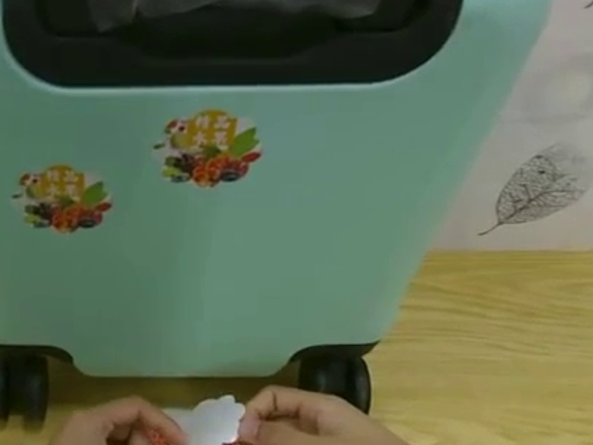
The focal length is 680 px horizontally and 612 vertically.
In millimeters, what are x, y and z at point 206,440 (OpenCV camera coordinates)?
(-55, 153, 430)

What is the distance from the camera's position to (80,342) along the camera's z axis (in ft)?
1.541

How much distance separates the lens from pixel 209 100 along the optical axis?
344mm

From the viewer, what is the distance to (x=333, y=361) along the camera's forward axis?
56.1 centimetres

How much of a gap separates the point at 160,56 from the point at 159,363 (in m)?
0.275

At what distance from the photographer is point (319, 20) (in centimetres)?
32.9

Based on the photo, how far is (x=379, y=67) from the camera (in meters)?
0.352

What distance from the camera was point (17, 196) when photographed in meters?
0.356

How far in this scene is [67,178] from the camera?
0.355 m

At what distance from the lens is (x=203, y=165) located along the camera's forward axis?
0.368 m

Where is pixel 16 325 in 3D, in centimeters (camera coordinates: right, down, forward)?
(-19.1, 8.1, 44.6)

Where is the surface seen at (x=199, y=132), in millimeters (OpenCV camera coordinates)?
(-49, -51, 351)

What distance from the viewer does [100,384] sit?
0.552 meters
